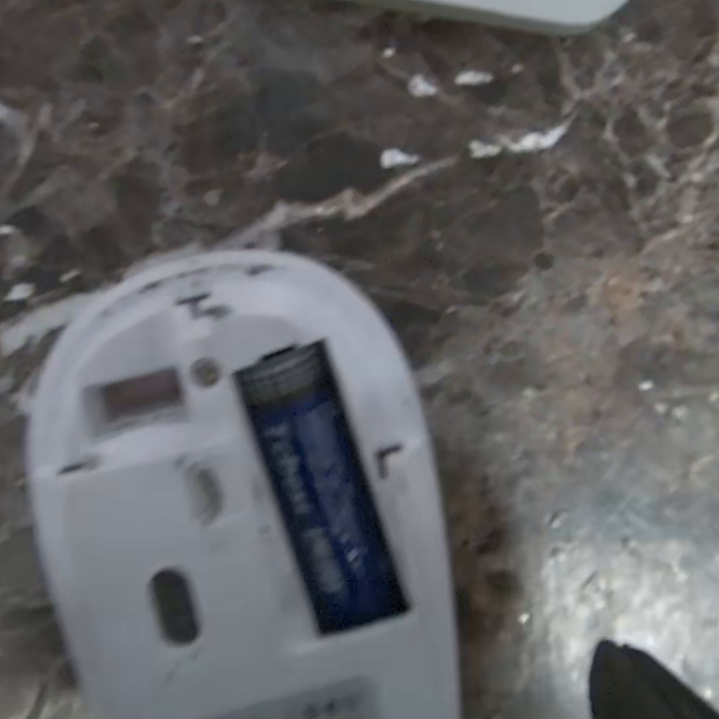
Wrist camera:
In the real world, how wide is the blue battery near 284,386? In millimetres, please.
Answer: 13 mm
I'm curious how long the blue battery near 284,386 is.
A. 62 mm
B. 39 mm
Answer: B. 39 mm
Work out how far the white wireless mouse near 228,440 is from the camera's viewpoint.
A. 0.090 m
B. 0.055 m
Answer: A. 0.090 m
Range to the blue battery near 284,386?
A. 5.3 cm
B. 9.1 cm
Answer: B. 9.1 cm
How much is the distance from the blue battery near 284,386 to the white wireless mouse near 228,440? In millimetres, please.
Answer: 11 mm
